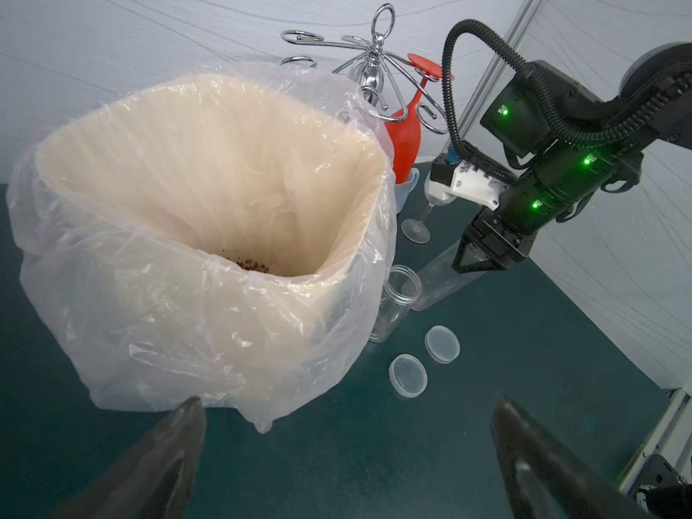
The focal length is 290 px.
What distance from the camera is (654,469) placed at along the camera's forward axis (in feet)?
1.474

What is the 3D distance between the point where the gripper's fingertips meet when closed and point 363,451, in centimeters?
31.1

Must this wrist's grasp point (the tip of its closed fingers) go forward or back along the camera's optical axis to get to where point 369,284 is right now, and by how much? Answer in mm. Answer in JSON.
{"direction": "forward", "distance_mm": 95}

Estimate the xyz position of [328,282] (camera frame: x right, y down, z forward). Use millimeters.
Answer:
(-10, 12, 163)

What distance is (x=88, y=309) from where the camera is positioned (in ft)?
0.452

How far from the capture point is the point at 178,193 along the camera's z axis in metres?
0.293

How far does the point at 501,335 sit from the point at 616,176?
1.159 ft

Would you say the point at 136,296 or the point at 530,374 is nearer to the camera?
the point at 136,296

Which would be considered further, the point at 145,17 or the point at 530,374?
the point at 530,374

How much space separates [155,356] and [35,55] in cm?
47.3

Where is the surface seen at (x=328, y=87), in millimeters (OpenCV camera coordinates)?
(-16, -151, 268)

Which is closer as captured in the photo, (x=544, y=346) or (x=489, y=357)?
(x=489, y=357)

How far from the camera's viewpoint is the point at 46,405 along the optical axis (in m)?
0.303

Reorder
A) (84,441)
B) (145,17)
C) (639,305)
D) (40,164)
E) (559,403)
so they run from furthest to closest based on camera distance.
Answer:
1. (639,305)
2. (559,403)
3. (145,17)
4. (84,441)
5. (40,164)

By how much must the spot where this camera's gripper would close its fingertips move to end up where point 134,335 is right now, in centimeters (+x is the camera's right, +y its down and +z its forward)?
(-10.1, -1.4, 4.3)

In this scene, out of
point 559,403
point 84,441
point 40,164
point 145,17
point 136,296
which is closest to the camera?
point 136,296

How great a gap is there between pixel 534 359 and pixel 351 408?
1.159 feet

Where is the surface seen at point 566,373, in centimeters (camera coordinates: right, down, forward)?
(39.1, 18.8, 52.0)

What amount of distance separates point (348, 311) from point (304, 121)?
179mm

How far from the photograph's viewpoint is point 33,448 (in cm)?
28.2

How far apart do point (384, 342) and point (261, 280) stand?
0.341 meters

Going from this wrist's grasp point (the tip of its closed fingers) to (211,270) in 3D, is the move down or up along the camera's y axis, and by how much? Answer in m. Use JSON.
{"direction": "up", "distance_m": 0.043}

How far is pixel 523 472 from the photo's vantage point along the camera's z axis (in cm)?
8.4

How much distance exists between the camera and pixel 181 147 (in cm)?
27.6

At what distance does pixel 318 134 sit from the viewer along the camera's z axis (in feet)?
0.895

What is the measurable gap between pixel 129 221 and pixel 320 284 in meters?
0.102

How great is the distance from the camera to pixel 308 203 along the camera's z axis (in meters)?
0.313
